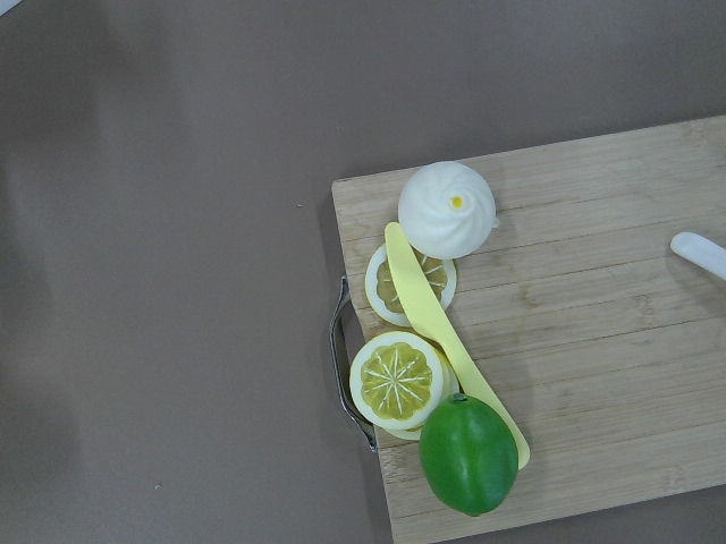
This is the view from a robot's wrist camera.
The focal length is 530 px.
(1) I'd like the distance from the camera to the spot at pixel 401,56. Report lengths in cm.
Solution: 36.3 centimetres
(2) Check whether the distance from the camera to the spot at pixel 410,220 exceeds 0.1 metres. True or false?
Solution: true
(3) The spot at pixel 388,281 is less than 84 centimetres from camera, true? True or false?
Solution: true
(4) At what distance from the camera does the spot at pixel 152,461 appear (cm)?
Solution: 34.5 centimetres
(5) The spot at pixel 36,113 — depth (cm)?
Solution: 35.6 centimetres
